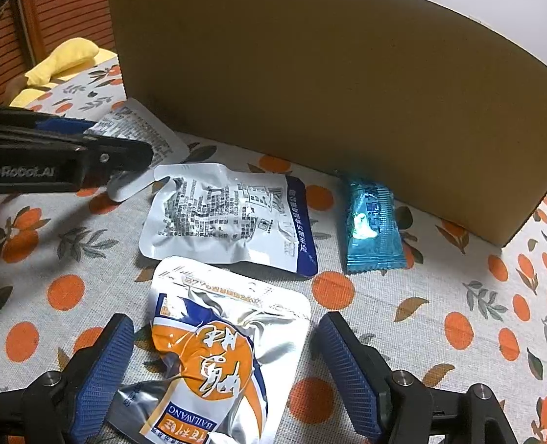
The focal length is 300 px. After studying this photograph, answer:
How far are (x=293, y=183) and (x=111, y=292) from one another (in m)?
0.12

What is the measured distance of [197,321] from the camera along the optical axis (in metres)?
0.10

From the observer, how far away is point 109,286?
4.88 inches

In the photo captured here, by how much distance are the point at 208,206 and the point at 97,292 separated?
0.223ft

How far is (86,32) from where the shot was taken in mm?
642

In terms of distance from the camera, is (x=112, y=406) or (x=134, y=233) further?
(x=134, y=233)

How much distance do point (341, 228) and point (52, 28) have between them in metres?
0.89

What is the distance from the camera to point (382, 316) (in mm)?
131

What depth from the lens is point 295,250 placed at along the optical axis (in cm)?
14.5

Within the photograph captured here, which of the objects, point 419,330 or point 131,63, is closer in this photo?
point 419,330

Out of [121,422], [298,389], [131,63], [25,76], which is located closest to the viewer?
[121,422]

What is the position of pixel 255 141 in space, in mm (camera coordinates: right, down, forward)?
(-11, -55, 198)

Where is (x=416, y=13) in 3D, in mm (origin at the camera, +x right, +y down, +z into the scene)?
(70, -95, 103)

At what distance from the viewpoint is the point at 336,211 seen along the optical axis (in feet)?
0.57

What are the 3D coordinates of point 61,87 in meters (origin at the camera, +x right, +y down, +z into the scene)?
(-0.258, -0.179, 0.284)

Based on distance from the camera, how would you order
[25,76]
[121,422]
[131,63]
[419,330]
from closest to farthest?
[121,422]
[419,330]
[131,63]
[25,76]

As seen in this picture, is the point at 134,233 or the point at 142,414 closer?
the point at 142,414

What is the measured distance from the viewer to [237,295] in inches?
4.72

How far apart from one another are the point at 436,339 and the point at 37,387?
6.31 inches

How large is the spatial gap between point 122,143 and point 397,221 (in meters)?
0.17

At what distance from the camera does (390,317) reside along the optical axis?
0.431 feet

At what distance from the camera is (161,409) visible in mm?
82

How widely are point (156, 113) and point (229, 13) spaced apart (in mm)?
104
